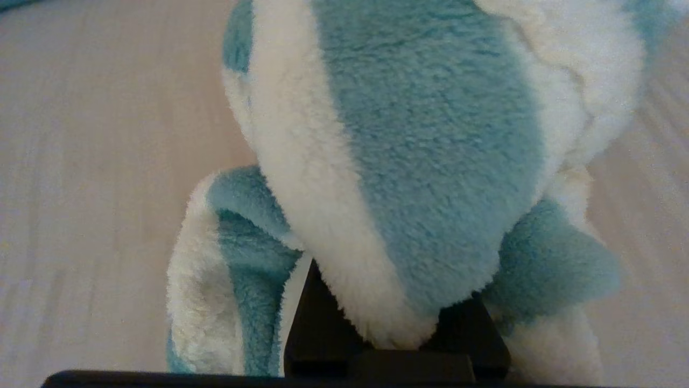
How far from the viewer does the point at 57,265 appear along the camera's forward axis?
168 millimetres

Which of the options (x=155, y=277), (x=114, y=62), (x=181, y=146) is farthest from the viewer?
(x=114, y=62)

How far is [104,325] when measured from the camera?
0.150m

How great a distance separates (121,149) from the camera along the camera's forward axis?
0.198m

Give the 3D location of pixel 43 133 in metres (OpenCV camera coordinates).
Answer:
(-0.188, -0.040, 0.217)

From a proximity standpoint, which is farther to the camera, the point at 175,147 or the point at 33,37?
the point at 33,37

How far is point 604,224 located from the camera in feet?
0.450

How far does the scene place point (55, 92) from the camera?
23.4 centimetres

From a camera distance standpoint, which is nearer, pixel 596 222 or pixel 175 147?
pixel 596 222

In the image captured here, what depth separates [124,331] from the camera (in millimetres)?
147

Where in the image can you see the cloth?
[419, 161]

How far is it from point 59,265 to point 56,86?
141 mm

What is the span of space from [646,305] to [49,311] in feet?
0.798

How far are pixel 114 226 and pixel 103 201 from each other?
0.018 meters

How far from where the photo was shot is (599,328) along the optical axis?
12.1cm

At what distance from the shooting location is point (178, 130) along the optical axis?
196 millimetres

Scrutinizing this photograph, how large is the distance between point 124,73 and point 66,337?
0.165 m

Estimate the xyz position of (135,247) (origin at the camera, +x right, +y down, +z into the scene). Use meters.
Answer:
(-0.100, 0.023, 0.166)
